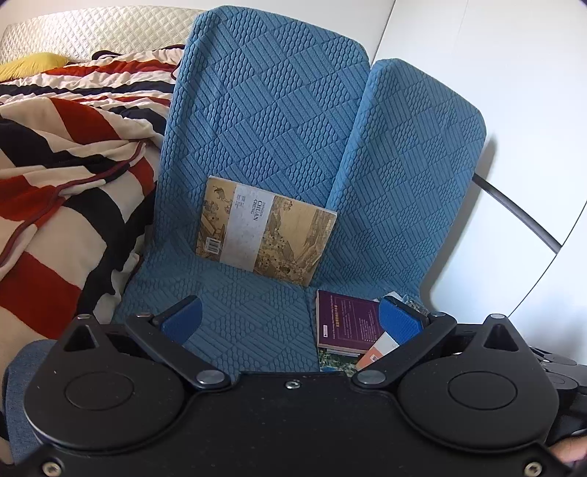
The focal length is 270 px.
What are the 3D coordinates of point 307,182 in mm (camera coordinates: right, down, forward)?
(33, -104, 590)

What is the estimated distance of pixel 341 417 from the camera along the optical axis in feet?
0.15

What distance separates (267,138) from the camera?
0.55 m

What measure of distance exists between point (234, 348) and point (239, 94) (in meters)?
0.48

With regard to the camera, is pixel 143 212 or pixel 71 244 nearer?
pixel 71 244

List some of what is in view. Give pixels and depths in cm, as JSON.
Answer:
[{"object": "dark curved bar", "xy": [520, 213], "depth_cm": 51.4}, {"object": "painted landscape cover", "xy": [266, 229], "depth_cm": 59.2}, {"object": "purple book", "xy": [344, 319], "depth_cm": 54.7}]

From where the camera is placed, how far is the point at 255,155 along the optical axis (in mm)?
559

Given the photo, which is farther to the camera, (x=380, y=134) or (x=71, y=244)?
(x=380, y=134)

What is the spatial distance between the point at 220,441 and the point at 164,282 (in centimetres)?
50.9

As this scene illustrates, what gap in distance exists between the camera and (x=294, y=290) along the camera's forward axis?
1.996 feet

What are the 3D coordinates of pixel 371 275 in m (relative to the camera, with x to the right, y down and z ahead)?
(0.207, 0.116, 0.690)

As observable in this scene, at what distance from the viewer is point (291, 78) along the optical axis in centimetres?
49.5

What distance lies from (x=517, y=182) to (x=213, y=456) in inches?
31.23

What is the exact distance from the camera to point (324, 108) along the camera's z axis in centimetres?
52.2

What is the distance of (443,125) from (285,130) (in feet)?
1.17

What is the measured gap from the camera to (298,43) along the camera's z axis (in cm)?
46.0

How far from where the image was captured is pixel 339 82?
49.6 centimetres

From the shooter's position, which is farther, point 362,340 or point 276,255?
point 276,255
